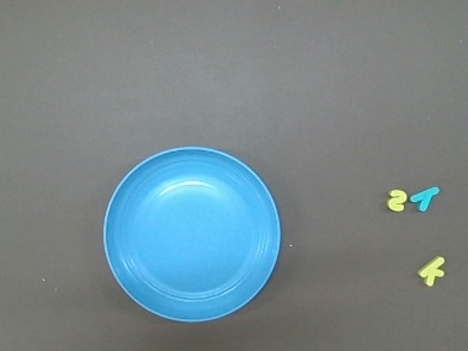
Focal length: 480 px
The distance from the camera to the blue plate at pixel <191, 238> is 55.2 cm.
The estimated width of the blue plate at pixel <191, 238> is 19.7 cm.
